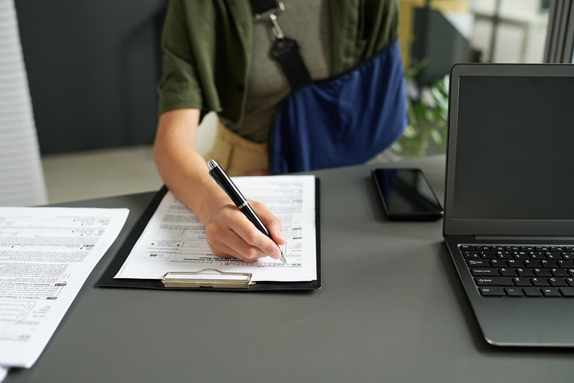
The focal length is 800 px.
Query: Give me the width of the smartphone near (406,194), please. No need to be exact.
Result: approximately 0.07 m
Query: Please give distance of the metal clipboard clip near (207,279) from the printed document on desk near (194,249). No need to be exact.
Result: approximately 0.07 m
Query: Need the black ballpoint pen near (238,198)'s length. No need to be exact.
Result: approximately 0.15 m
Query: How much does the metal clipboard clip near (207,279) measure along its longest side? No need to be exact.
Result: approximately 0.10 m
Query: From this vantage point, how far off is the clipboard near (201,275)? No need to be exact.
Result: approximately 0.88 m
